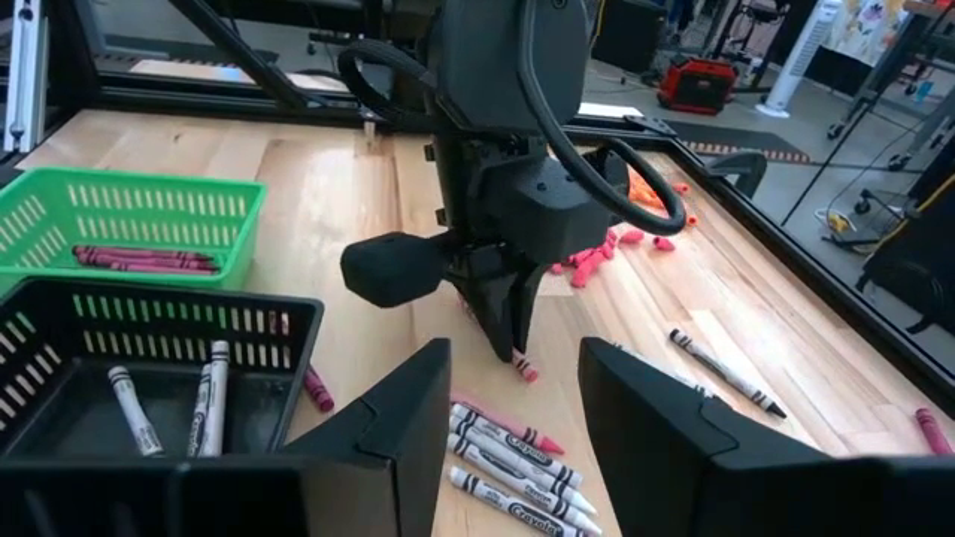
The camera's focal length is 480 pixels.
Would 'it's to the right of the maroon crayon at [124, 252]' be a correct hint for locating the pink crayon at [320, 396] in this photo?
yes

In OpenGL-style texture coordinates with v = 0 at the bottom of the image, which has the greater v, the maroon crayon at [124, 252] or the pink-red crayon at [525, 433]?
the maroon crayon

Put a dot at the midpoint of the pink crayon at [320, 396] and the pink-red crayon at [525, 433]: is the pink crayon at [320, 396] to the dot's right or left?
left

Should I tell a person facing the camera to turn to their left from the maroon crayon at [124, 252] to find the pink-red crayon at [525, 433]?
yes

